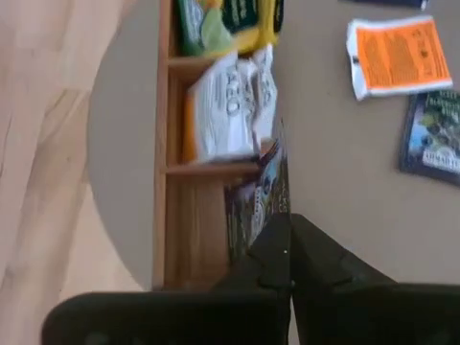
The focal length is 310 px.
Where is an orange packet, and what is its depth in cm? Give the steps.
Pixel: (398, 58)
Endpoints: (350, 60), (441, 50)
Apparent size = √((441 - 350)² + (60 - 50)²) = 92 px
Physical size ≈ 7.7 cm
Depth = focal length × physical size / apparent size = 310 × 7.7 / 92 = 25.9 cm
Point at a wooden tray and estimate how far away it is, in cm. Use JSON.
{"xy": [191, 252], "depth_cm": 23.5}
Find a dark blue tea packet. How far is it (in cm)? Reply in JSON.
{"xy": [447, 129], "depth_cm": 24.4}
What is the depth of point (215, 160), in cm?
20.6
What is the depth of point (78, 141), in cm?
26.5
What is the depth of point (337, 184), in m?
0.247
